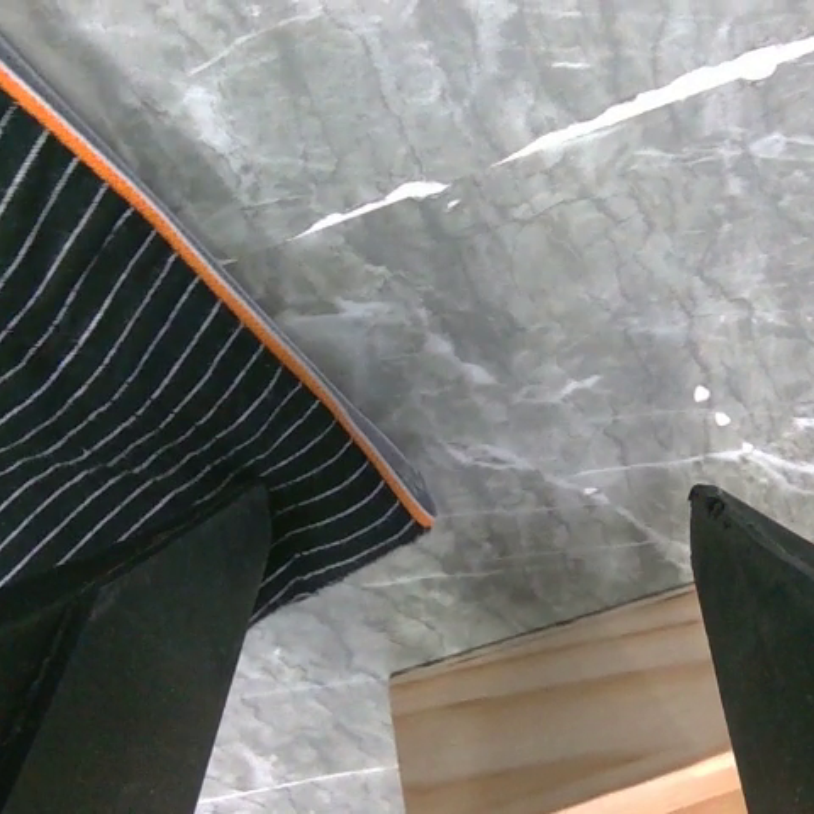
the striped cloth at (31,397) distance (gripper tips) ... 0.08 m
